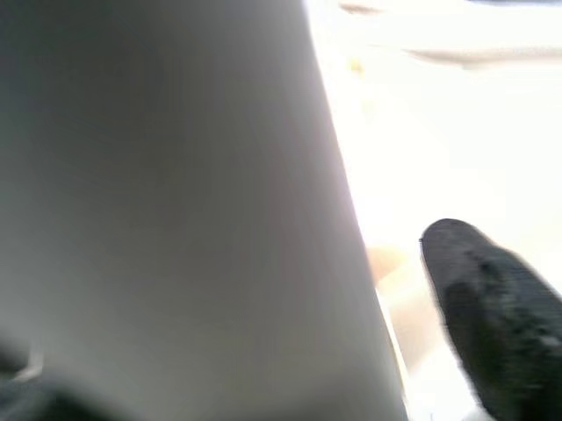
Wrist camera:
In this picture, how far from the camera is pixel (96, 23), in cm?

11.4 centimeters

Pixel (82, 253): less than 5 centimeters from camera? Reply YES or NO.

NO

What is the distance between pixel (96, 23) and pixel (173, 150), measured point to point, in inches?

1.9 inches

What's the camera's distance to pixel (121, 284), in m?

0.097 meters

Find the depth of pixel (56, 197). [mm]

107 millimeters

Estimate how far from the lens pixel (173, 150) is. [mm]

114 millimeters

